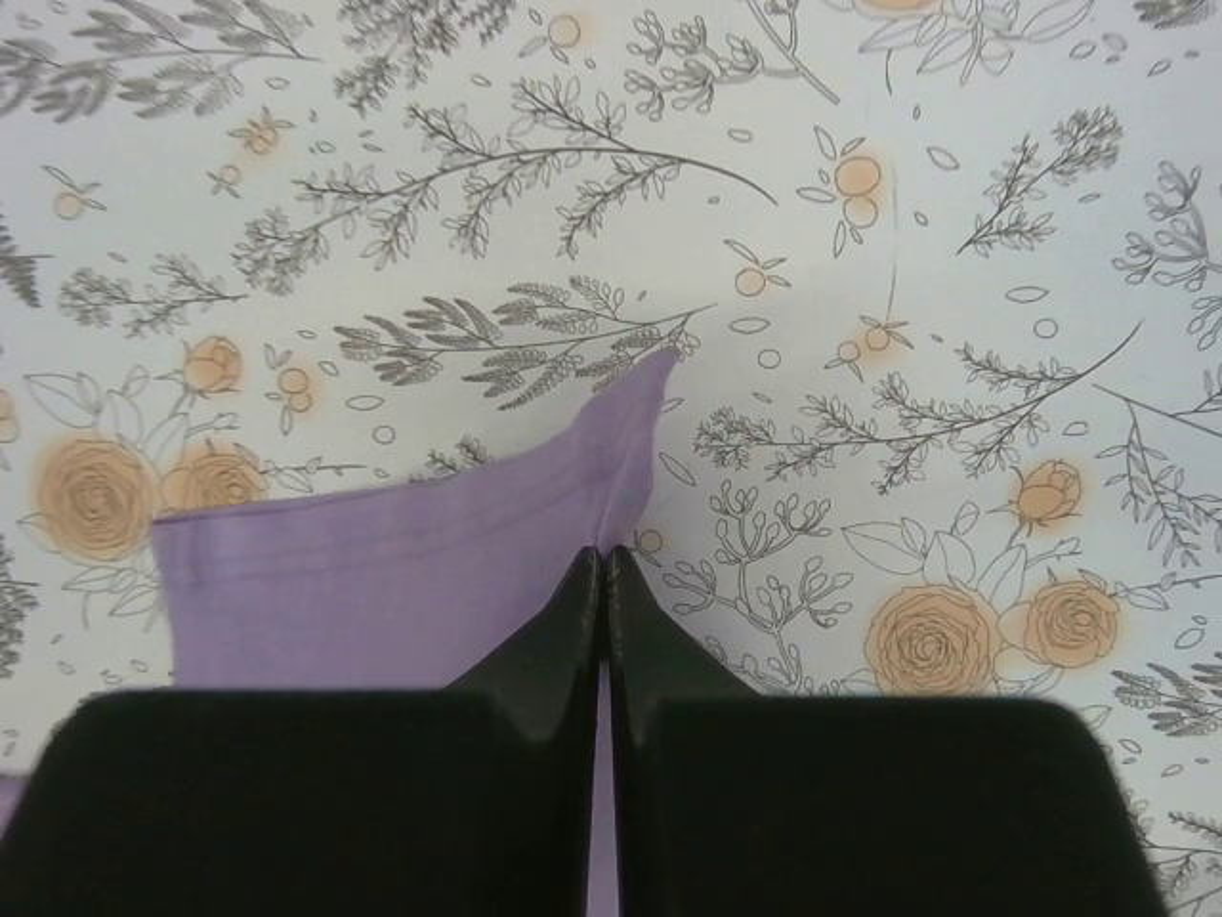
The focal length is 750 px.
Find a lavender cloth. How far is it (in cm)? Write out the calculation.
Position in the image: (392, 587)
Opposite edges: (174, 646), (650, 486)
Size in the image = sqrt((650 - 174)^2 + (646 - 486)^2) = 502 px
True size: about 15.9 cm
Distance = focal length * true size / size in the image = 750 * 15.9 / 502 = 23.8 cm
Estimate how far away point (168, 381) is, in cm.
22.9
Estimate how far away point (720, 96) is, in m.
0.214
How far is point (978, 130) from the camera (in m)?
0.210
